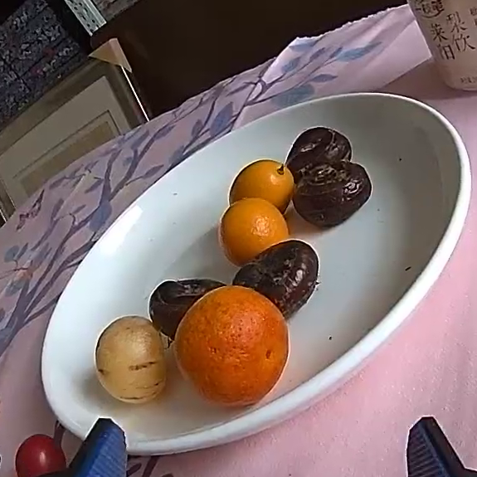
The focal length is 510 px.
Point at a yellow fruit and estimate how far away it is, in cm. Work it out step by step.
Location: (130, 357)
Endpoints: (131, 316), (131, 403)
Apparent size = 403 − 316 = 87 px
Real size ≈ 4.1 cm
Distance from the camera = focal length × real size / apparent size = 510 × 4.1 / 87 = 24.0 cm
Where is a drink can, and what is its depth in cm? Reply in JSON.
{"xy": [460, 21], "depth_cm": 26.9}
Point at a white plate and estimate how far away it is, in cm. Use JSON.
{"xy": [397, 261], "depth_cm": 22.7}
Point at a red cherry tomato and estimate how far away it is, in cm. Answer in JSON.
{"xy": [38, 457], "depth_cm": 23.6}
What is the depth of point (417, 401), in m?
0.182
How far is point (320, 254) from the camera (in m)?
0.262
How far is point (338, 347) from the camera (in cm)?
21.0
